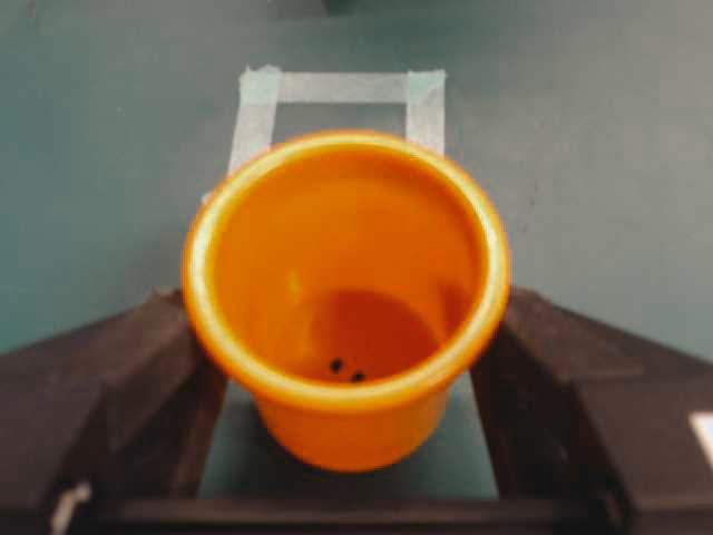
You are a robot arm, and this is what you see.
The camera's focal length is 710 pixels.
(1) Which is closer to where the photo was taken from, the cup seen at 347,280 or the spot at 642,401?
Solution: the spot at 642,401
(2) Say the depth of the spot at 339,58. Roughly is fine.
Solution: around 228 millimeters
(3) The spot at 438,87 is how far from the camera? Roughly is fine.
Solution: around 220 millimeters
